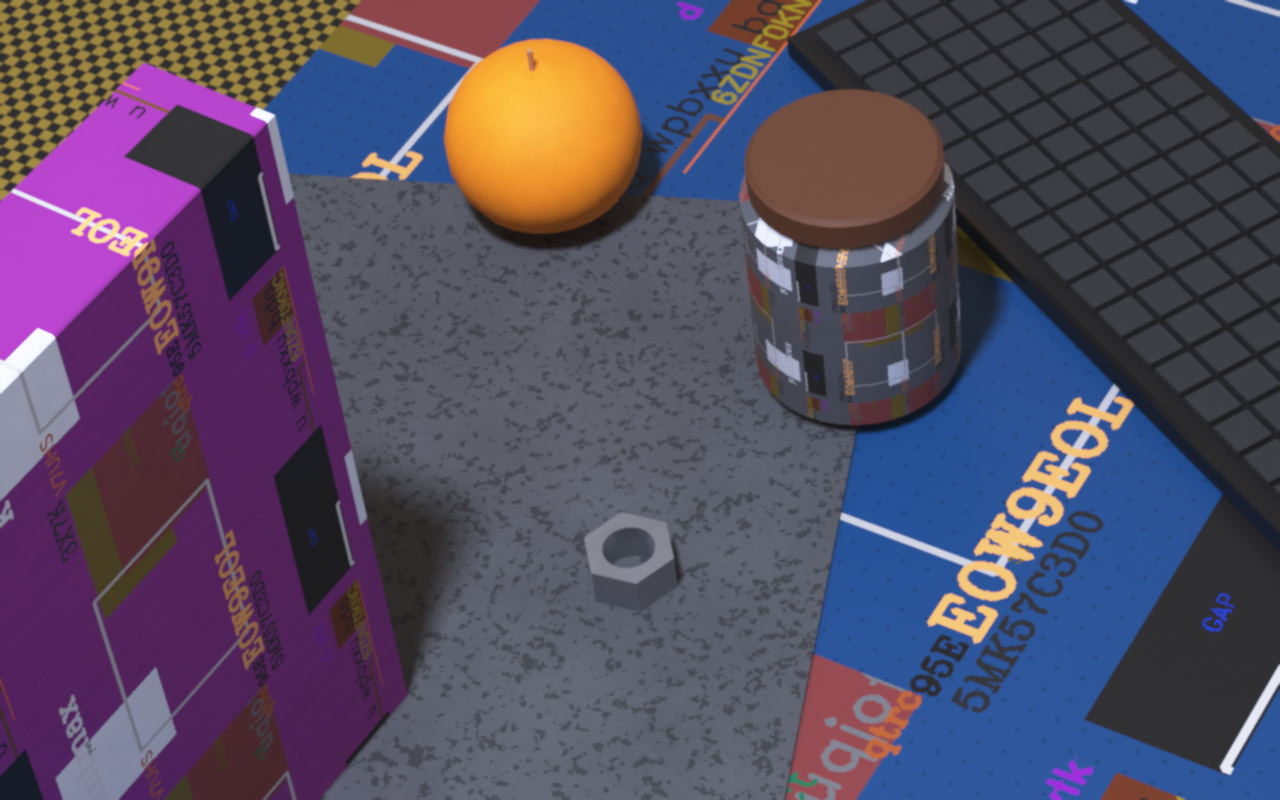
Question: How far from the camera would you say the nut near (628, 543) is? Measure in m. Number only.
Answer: 1.43

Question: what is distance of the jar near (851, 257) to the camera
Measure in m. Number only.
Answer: 1.40

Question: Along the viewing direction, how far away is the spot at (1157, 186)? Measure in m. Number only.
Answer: 1.53

